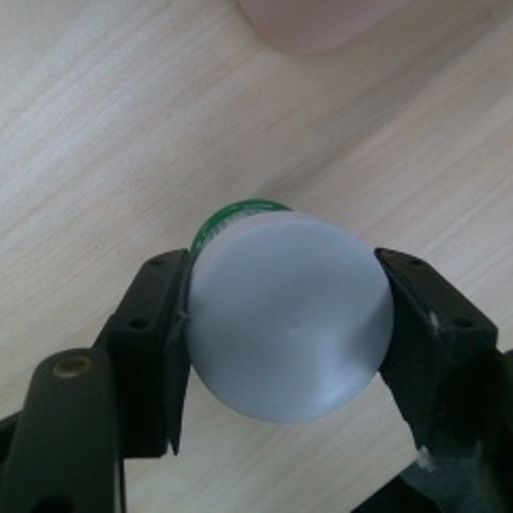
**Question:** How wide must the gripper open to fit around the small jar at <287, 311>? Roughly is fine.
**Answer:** about 0.04 m

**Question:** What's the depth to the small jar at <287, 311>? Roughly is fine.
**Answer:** about 0.08 m

